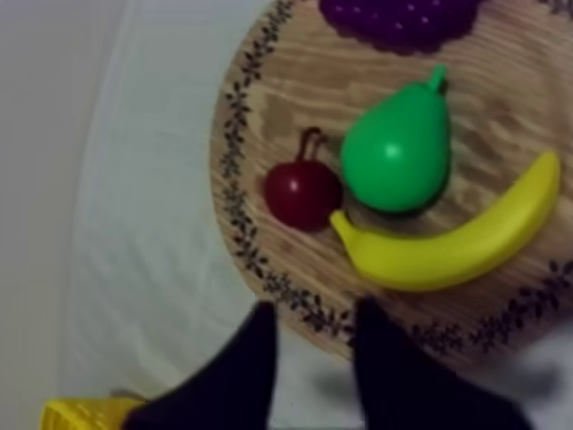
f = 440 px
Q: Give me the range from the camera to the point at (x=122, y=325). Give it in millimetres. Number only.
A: 462
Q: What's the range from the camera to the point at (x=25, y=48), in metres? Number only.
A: 0.399
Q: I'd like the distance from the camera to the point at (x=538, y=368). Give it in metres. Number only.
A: 0.247
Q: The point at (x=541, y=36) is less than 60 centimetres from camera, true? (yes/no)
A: Yes
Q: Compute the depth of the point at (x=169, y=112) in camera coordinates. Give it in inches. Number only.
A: 16.9
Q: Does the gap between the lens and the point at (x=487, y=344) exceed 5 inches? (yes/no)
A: Yes
